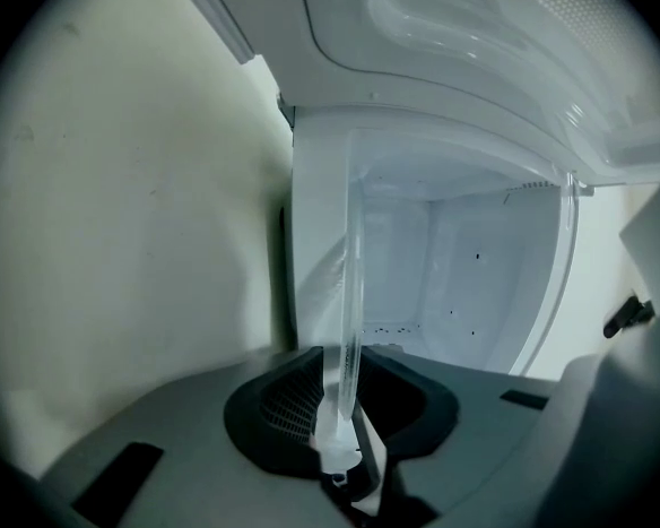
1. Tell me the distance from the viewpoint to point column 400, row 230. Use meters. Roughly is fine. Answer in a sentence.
The camera is separated from point column 400, row 230 by 0.32 meters.
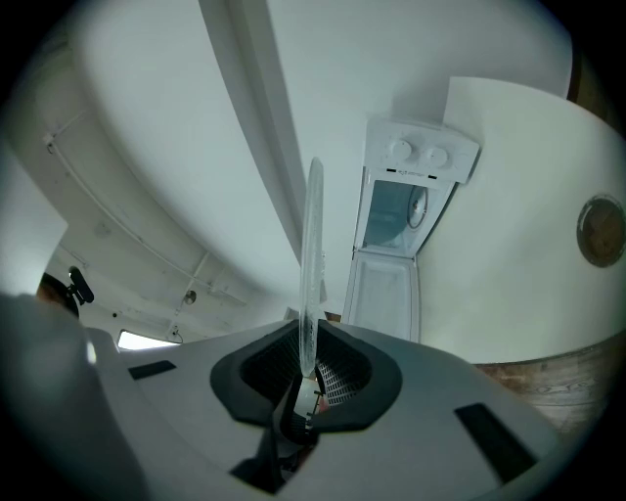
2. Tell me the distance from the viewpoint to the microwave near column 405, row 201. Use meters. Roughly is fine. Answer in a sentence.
The camera is separated from the microwave near column 405, row 201 by 0.58 meters.
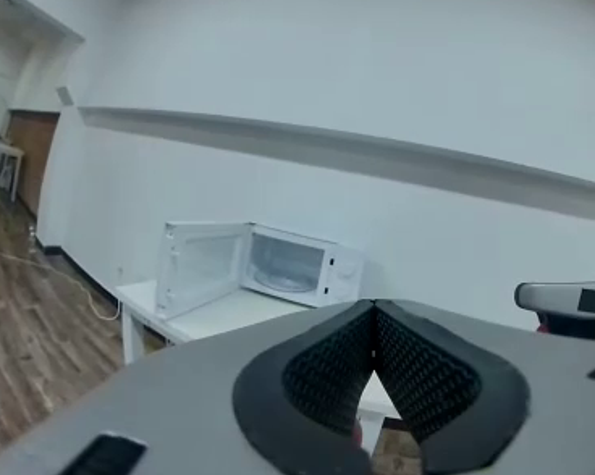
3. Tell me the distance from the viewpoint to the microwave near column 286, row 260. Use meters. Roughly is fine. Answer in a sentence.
The camera is separated from the microwave near column 286, row 260 by 1.18 meters.
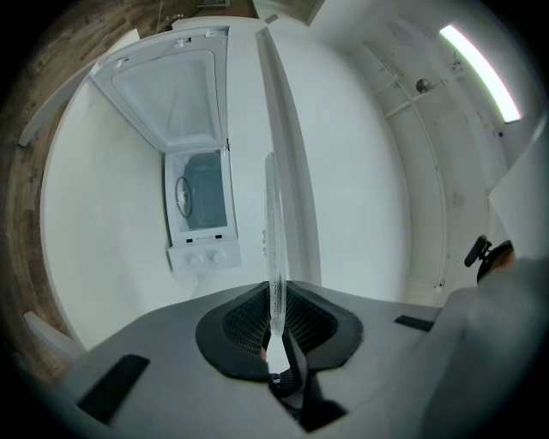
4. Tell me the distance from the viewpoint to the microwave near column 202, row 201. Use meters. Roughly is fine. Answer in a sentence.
The camera is separated from the microwave near column 202, row 201 by 0.64 meters.
